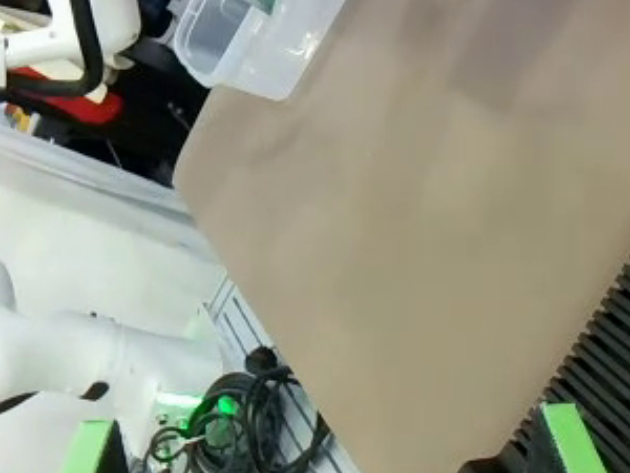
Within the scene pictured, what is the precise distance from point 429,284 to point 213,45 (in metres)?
0.487

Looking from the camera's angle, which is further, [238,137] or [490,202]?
[238,137]

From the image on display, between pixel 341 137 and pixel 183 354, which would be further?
pixel 183 354

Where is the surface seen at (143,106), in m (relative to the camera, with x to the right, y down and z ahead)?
(-0.523, -0.395, 2.256)

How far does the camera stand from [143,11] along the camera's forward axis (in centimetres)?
192.6

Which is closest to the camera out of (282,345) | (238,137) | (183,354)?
(282,345)

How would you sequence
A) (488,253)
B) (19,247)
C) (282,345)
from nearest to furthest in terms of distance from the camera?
(488,253) < (282,345) < (19,247)

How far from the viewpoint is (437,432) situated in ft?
1.699

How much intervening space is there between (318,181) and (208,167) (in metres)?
0.267

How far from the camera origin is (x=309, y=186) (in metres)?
0.762

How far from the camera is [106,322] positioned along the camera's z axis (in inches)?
39.26

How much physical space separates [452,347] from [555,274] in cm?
9.9

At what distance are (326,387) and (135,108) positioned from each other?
5.853 ft

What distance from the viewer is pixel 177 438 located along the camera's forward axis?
0.984m

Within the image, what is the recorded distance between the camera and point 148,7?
1.922 m

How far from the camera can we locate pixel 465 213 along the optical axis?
564 millimetres

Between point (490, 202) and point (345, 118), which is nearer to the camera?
point (490, 202)

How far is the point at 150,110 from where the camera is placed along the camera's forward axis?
227.7 cm

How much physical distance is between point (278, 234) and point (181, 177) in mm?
317

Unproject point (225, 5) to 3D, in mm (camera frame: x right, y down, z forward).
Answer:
(-112, -288, 914)

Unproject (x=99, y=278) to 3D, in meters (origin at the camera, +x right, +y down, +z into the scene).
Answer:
(-0.617, 0.122, 2.119)

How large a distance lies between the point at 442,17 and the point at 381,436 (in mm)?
370

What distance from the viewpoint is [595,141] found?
47.9cm
